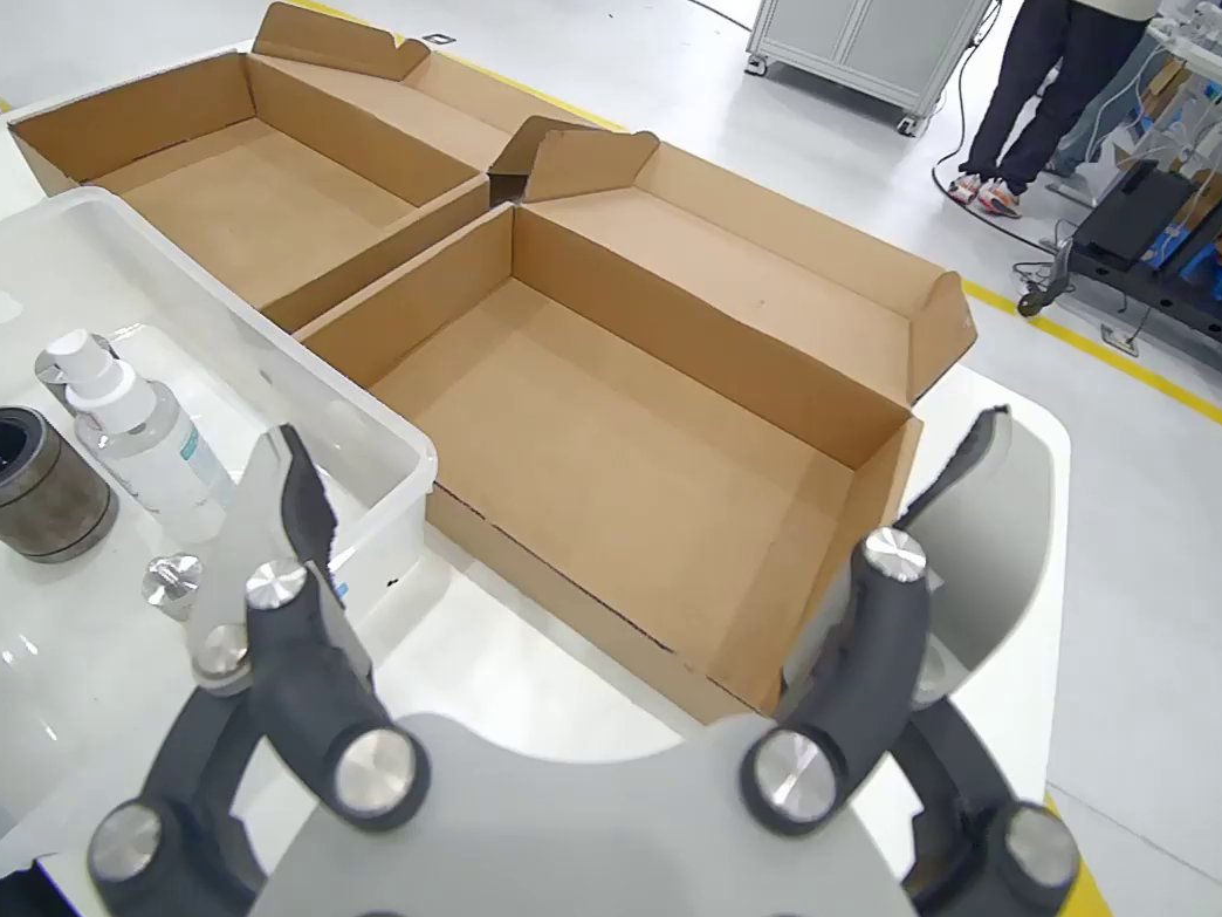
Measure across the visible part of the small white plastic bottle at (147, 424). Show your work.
Real size ≈ 4.1 cm
Opposite edges: (105, 467), (175, 398)
Size in pixels = √((175 − 105)² + (467 − 398)²) = 98 px
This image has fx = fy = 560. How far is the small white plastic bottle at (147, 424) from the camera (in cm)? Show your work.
Depth = focal length × real size / size in pixels = 560 × 4.1 / 98 = 23.4 cm
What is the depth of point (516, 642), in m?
0.29
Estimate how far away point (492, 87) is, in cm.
65.9
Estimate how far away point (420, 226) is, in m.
0.40
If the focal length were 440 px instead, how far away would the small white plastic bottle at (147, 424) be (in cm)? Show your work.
Depth = focal length × real size / size in pixels = 440 × 4.1 / 98 = 18.4 cm
